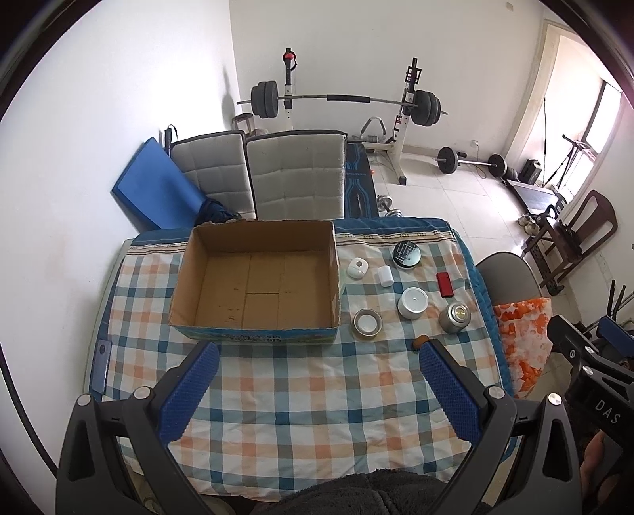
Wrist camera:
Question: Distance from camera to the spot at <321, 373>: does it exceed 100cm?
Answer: no

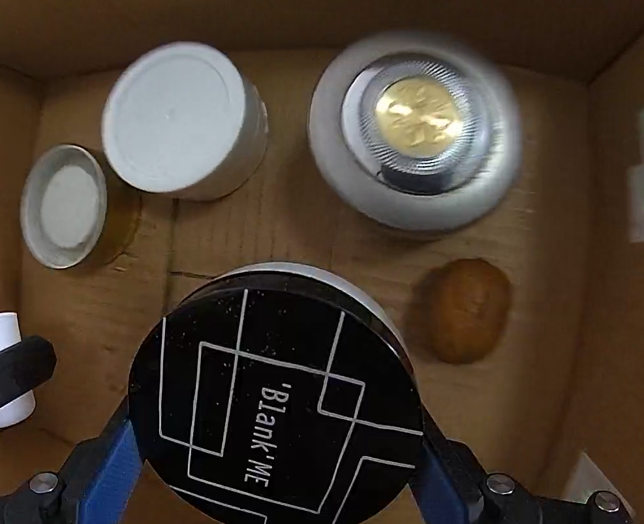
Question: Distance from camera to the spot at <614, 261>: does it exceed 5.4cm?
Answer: yes

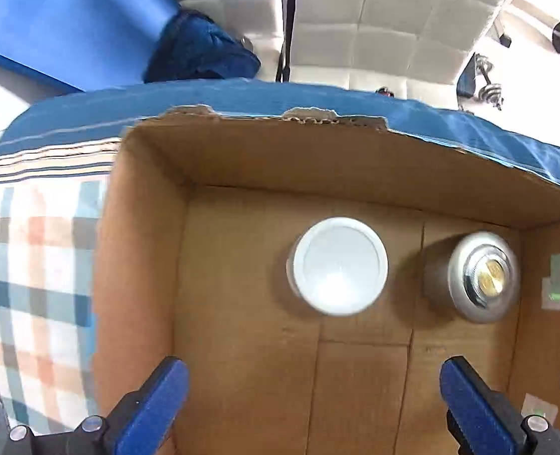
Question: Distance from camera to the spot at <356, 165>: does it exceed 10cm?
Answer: yes

